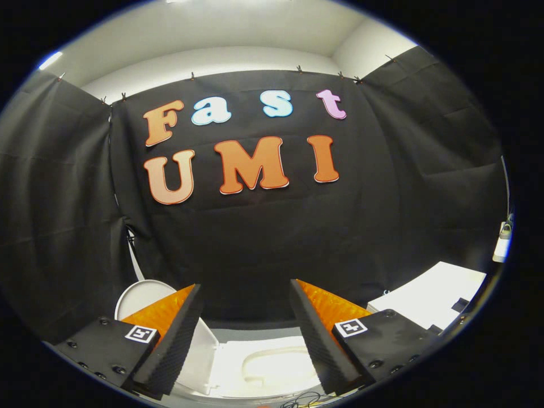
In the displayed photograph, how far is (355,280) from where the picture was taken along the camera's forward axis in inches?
47.32

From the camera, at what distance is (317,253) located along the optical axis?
1.143m

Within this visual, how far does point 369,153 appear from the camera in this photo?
1131 mm

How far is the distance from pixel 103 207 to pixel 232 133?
1.003m

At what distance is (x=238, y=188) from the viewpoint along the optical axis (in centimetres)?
103.4

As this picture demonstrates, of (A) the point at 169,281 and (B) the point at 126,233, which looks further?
(A) the point at 169,281

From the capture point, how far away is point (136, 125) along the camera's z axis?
90.2 centimetres

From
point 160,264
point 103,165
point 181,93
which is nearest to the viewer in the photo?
point 103,165

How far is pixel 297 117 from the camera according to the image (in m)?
1.057

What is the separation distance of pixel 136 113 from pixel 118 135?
236 millimetres

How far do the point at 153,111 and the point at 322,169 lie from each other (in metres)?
1.247

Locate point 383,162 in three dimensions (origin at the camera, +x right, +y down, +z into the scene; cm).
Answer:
(85.0, -35.2, 113.7)

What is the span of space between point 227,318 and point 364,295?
1.190m

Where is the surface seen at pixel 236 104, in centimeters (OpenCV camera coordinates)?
(-20.2, -74.5, 100.3)

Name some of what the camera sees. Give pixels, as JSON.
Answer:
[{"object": "pale ceiling", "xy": [216, 34]}, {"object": "toilet lid", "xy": [141, 294]}, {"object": "white tabletop", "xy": [434, 300]}, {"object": "oval seat ring", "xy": [273, 362]}]

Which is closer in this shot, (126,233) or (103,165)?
(103,165)

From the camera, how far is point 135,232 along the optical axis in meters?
1.025

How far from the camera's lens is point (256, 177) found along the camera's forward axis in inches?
40.87
